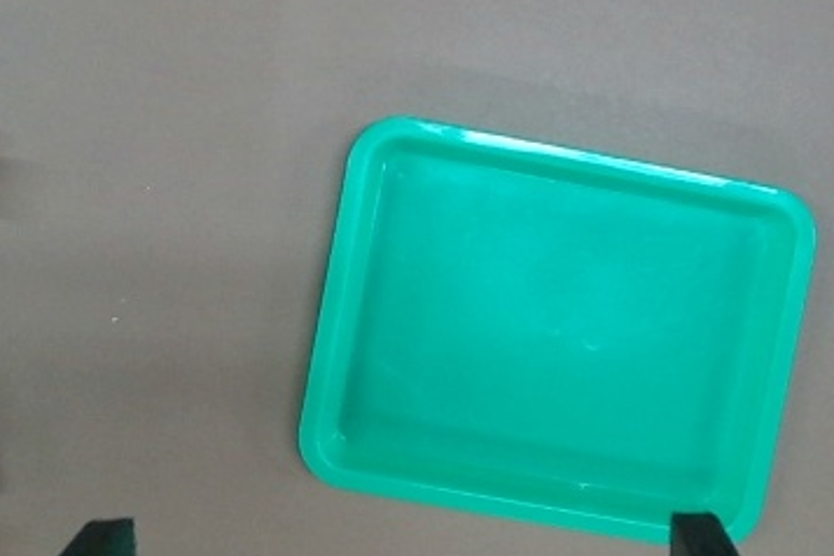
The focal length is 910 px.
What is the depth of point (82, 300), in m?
0.647
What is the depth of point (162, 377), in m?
0.651
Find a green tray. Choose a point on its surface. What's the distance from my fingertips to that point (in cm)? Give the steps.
Where the fingertips would meet: pixel (403, 531), depth ≈ 16.4 cm
Green tray: pixel (559, 328), depth ≈ 65.7 cm
Forward = object depth − fingertip depth = 65.7 − 16.4 = 49.3 cm
Right of the fingertips ≈ 8.0 cm
Down from the fingertips ≈ 3.2 cm
Total distance = √(forward² + right² + down²) = √(49.3² + 8.0² + 3.2²) = 50.0 cm
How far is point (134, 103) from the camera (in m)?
0.642
